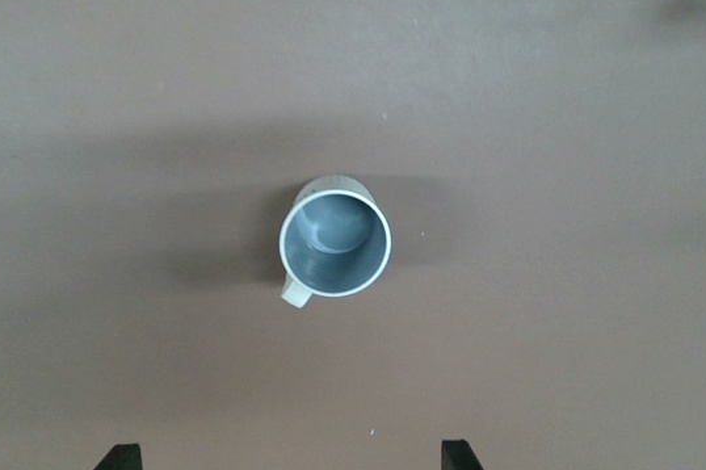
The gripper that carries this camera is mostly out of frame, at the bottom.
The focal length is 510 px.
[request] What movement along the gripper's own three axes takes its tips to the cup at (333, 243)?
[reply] right 20mm, up 43mm, forward 314mm
